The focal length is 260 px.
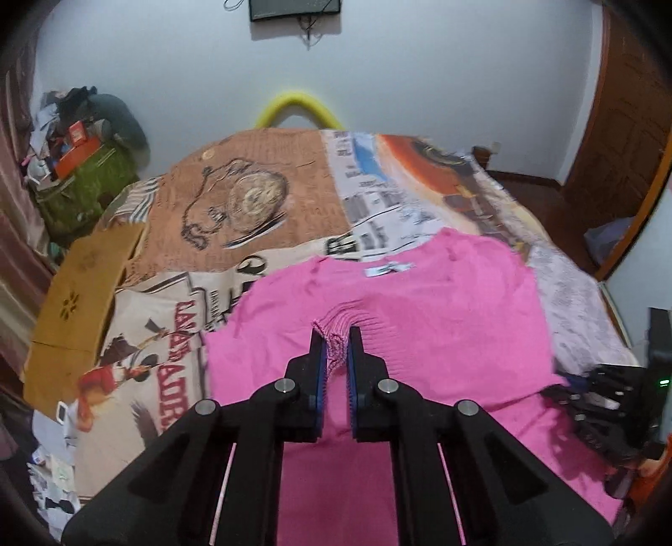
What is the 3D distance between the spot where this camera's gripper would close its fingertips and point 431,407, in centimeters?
6.7

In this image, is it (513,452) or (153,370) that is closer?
(513,452)

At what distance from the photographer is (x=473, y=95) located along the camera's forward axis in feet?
3.53

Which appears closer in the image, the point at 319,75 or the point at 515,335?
the point at 515,335

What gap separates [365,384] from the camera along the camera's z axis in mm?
84

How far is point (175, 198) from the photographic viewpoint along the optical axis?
0.47 m

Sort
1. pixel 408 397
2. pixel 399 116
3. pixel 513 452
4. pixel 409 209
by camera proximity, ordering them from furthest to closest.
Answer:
pixel 399 116 > pixel 409 209 > pixel 408 397 > pixel 513 452

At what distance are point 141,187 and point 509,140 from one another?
2.04m

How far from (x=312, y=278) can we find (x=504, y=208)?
42.7 centimetres

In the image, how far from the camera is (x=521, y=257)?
28.5cm

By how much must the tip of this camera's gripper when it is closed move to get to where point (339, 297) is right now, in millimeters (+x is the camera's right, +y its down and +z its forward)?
(3, -8, 133)

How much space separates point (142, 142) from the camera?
100.4 centimetres

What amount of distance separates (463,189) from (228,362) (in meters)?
0.51

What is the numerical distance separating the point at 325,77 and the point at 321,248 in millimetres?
1118

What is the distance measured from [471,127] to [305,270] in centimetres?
155.8

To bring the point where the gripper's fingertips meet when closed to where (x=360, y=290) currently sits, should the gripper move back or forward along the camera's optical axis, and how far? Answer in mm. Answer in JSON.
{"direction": "forward", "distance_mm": 138}

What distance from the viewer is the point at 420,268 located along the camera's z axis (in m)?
0.28

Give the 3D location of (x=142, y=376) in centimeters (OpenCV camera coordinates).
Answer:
(-22.1, 11.9, 21.4)

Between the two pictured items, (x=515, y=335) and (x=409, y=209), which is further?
(x=409, y=209)

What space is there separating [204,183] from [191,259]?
0.19 metres

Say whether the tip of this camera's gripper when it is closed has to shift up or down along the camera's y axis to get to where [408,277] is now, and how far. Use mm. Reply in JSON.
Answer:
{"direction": "up", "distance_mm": 28}

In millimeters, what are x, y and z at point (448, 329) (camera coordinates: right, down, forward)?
(102, 53, 215)

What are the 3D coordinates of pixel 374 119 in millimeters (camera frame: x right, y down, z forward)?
(206, -816, 1207)

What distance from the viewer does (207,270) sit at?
38.5 centimetres

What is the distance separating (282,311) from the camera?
0.866 ft

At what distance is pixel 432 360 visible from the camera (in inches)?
7.67

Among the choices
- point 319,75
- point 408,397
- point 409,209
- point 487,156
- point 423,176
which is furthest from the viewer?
point 319,75
